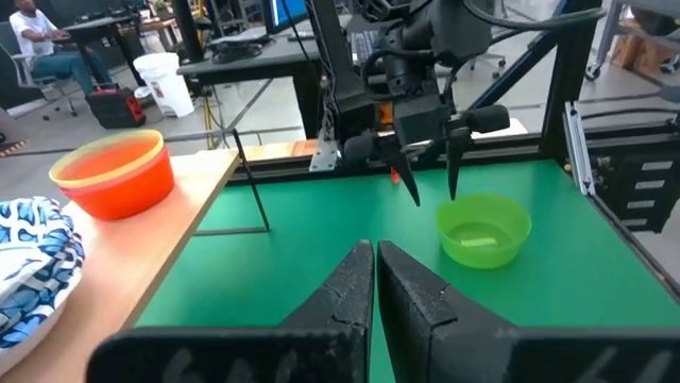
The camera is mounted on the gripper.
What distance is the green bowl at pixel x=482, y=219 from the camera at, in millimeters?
Approx. 501 millimeters.
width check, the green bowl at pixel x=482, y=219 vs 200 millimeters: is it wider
No.
